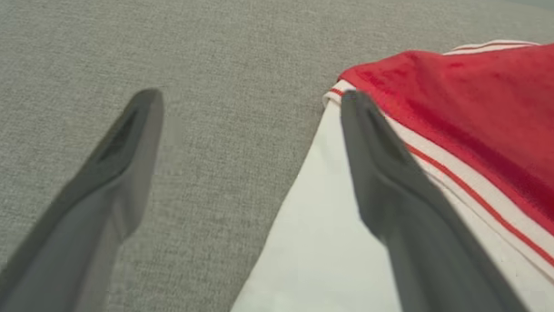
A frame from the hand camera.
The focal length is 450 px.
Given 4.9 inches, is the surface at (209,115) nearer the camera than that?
no
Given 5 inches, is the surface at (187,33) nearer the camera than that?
no
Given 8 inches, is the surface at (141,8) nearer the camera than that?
no
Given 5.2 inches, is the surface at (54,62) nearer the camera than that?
no
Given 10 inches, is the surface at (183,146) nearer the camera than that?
yes
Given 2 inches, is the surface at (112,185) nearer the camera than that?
no
